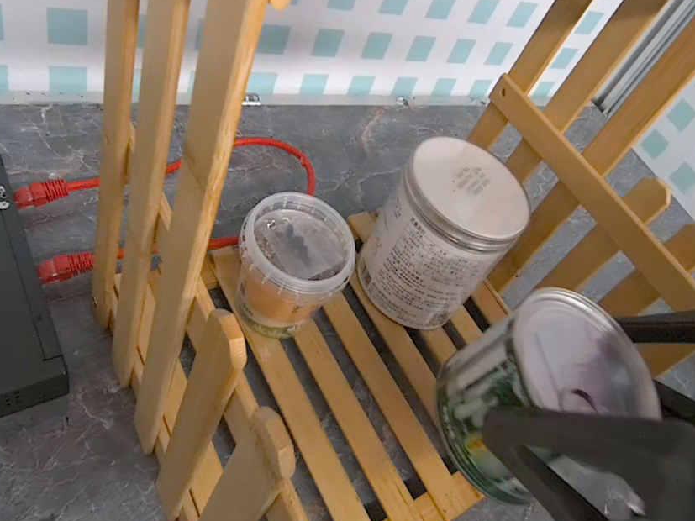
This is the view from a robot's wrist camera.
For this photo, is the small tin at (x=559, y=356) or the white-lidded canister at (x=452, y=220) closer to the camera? The small tin.
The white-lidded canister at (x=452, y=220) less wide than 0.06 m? No.
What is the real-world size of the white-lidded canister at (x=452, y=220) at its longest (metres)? 0.127 m.
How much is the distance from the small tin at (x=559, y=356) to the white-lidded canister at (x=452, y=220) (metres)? 0.120 m.
